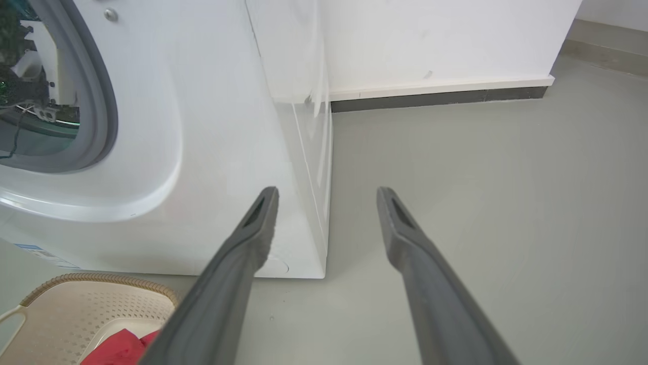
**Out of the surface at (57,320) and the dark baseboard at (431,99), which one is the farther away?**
dark baseboard at (431,99)

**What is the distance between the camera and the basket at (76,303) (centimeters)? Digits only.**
41.2

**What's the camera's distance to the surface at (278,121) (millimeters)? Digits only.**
206

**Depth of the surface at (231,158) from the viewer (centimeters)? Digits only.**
23.7

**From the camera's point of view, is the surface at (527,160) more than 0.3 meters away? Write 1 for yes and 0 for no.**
1

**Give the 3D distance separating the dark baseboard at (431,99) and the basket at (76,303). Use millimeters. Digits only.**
996

